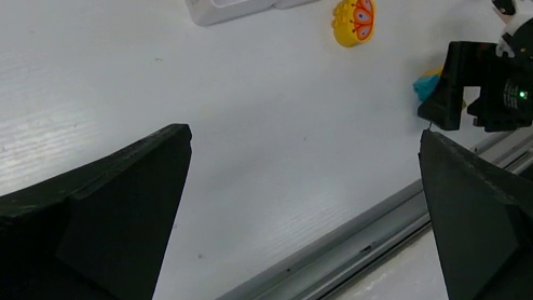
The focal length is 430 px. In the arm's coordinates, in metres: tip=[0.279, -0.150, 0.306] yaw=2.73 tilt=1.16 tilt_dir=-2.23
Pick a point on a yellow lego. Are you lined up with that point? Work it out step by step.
Yellow lego: pixel (354, 15)
Going straight down, the gripper lands at: (158, 164)
Gap right in the image ≈ 0.200 m
Gap up in the image ≈ 0.179 m
Image right, in the arm's axes = (cos(yaw), sin(yaw)) = (cos(2.73), sin(2.73)) = (-0.916, 0.400)
Image up, in the arm's axes = (-sin(yaw), cos(yaw)) = (-0.400, -0.916)
Move = gap right × image right + gap up × image up = 0.200 × (-0.916, 0.400) + 0.179 × (-0.400, -0.916) = (-0.255, -0.084) m
Target = tip + move = (0.279, -0.150) + (-0.255, -0.084) = (0.024, -0.234) m
Distance to move = √((-0.255)² + (-0.084)²) = 0.268 m
Lined up (within 0.02 m)? 0.268 ≥ 0.02, so no
